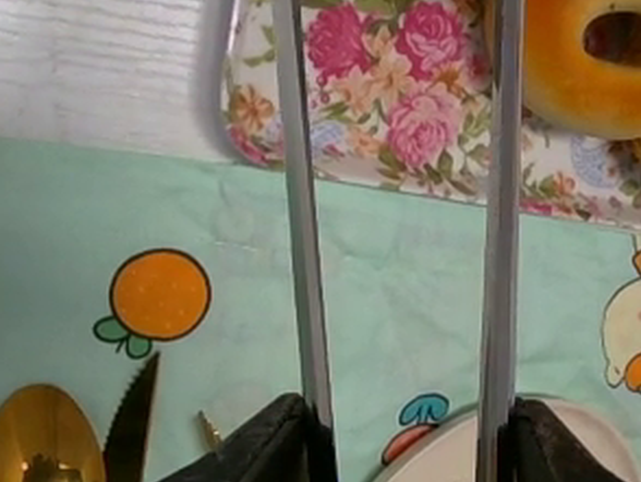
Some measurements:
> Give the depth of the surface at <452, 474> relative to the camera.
About 39 centimetres.
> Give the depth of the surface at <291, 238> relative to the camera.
About 33 centimetres.
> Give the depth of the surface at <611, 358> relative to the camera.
About 42 centimetres.
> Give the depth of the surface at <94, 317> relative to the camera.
About 31 centimetres.
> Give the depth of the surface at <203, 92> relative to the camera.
About 31 centimetres.
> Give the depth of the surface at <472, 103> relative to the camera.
About 35 centimetres.
